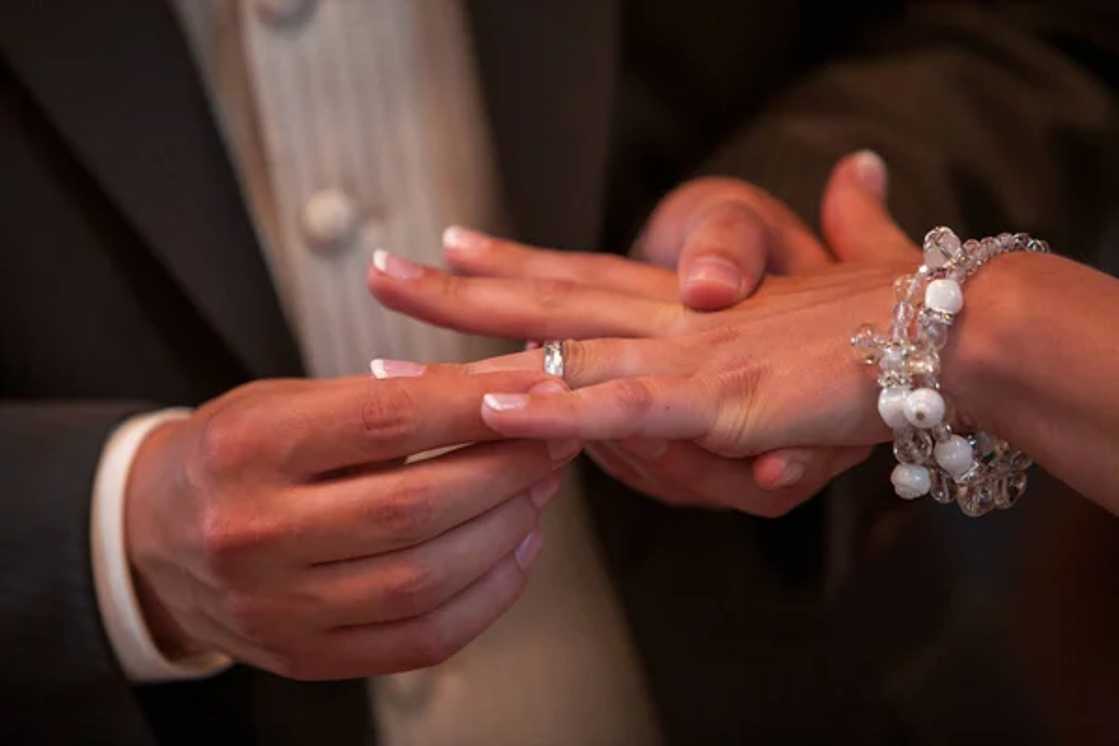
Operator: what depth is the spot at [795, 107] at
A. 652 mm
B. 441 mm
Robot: A
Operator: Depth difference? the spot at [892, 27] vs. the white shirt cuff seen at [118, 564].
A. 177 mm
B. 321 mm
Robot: A
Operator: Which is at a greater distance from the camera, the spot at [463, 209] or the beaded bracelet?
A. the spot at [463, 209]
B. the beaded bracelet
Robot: A
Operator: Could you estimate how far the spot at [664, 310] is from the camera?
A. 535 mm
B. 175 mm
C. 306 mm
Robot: A
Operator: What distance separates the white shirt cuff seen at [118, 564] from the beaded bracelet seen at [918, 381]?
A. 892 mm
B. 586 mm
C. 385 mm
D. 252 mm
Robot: D
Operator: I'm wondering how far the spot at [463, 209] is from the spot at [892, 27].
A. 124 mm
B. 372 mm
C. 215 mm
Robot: C
